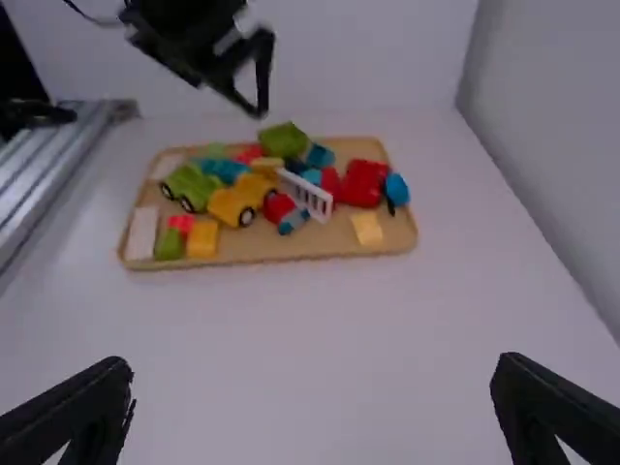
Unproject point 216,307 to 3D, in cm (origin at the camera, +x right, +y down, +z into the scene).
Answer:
(-10.5, 7.8, 42.1)

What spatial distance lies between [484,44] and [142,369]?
0.732 meters

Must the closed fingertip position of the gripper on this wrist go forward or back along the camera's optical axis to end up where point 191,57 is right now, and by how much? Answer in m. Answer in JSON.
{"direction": "forward", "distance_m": 0.187}

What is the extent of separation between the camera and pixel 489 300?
42.1 cm

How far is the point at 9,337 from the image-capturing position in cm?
39.6

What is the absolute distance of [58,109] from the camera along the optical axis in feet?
2.158

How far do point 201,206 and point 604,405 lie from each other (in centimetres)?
50.2

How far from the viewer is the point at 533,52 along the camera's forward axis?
0.536 metres

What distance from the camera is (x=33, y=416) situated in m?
0.064

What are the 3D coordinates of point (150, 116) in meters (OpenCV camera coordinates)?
(-0.319, -0.239, 0.750)

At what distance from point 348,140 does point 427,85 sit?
0.220m

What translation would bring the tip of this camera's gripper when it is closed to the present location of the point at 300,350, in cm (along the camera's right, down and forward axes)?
(-1.1, 7.9, 28.8)

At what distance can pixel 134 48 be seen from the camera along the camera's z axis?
0.666 metres

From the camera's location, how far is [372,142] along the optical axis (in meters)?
0.653

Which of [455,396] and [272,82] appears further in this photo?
[272,82]

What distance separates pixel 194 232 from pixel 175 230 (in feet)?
0.072

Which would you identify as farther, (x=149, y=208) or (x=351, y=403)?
(x=149, y=208)

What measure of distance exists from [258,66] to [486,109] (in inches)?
20.11

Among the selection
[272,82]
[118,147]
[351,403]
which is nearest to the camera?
[351,403]

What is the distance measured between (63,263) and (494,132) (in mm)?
685

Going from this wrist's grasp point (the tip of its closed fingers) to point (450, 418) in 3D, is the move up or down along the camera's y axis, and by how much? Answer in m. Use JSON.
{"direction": "down", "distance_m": 0.125}

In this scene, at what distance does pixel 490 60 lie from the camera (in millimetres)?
653

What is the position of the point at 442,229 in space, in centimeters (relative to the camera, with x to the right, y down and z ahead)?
(17.5, -1.1, 50.7)

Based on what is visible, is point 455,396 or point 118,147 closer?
point 455,396

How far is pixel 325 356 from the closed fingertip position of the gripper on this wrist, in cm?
29.4

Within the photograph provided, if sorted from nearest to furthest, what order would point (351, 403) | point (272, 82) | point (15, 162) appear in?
point (351, 403) → point (15, 162) → point (272, 82)

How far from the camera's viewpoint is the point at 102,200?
0.561m
